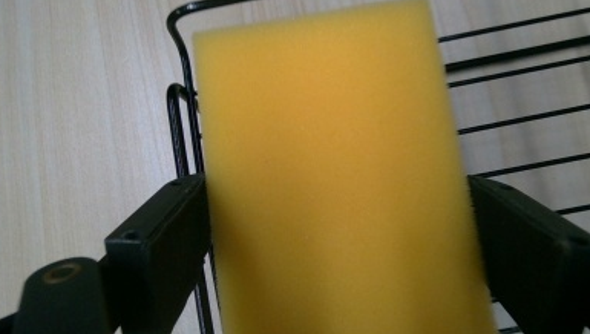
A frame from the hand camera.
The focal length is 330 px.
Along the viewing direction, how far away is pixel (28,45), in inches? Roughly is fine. Roughly 7 inches.
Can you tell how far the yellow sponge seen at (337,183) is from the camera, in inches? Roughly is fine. Roughly 3 inches.
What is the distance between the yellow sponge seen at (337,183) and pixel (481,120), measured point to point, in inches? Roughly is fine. Roughly 4 inches.
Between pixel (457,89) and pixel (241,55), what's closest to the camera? Pixel (241,55).
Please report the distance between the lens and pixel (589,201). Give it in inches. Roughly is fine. Roughly 6 inches.
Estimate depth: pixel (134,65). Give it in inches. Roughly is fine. Roughly 7 inches.
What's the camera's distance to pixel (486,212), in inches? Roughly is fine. Roughly 3 inches.
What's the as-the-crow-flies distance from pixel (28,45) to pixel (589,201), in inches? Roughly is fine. Roughly 11 inches.
